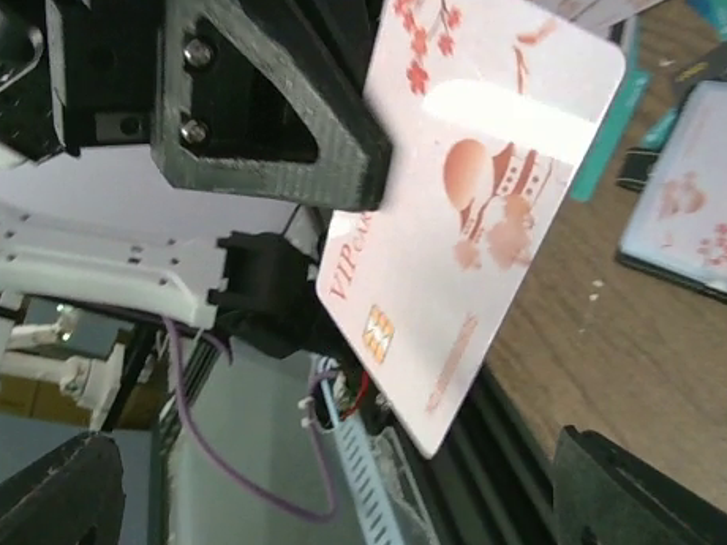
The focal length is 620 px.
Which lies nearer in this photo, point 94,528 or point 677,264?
point 94,528

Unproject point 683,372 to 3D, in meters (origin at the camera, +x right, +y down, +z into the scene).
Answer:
(0.153, 0.048, 0.306)

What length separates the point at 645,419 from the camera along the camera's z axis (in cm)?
31.6

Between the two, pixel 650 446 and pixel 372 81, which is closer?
pixel 372 81

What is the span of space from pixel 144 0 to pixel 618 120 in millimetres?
317

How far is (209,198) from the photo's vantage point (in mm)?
792

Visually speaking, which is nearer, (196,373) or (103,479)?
(103,479)

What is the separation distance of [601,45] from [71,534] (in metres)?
0.095

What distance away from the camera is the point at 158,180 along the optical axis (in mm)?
764

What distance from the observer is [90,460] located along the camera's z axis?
0.084m

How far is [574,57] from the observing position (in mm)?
87

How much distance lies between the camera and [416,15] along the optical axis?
0.363ft

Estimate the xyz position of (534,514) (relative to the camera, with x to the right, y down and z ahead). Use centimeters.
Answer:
(9.5, 13.5, 35.5)

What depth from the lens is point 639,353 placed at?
0.329 m

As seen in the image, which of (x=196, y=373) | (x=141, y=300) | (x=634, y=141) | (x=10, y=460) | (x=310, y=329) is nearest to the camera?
(x=634, y=141)

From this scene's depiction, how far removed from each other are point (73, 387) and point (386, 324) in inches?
56.80

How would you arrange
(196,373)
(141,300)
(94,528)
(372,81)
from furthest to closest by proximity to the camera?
(196,373) > (141,300) > (372,81) > (94,528)

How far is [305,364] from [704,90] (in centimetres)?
45.6

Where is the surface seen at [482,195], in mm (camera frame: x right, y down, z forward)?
(20, -13, 105)

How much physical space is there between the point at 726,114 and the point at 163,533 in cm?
88.3

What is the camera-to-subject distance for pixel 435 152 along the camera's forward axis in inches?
4.45

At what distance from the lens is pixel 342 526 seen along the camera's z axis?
1.666ft

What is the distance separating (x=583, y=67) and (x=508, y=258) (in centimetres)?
3.2
